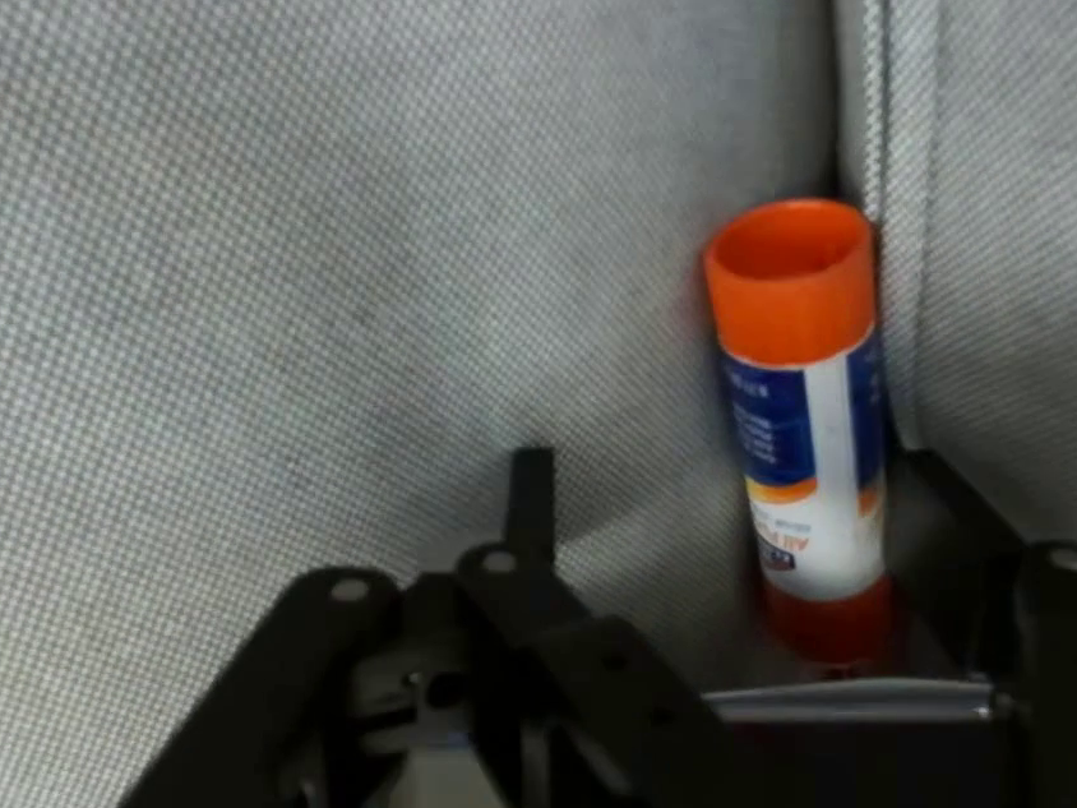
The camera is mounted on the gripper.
- Which of the two, the glue stick or the gray pillow, is further from the camera?
- The glue stick.
- What would you say the width of the glue stick is in centimeters?
- Around 2.8 cm.
